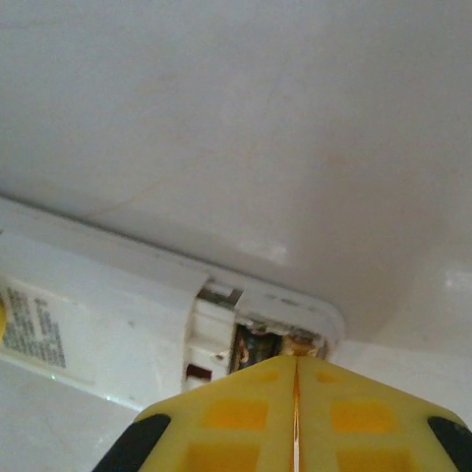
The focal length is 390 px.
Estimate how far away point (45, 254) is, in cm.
9.5
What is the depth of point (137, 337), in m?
0.10
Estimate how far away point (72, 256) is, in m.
0.09
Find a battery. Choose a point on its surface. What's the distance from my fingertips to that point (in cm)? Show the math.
Where the fingertips would meet: at (297, 374), depth ≈ 9.4 cm
Battery: at (256, 344), depth ≈ 9.3 cm
Ahead = object depth − fingertip depth = 9.3 − 9.4 = -0.1 cm
Right of the fingertips ≈ -1.0 cm
Down from the fingertips ≈ -0.8 cm
Distance = √(ahead² + right² + down²) = √((-0.1)² + (-1.0)² + (-0.8)²) = 1.3 cm
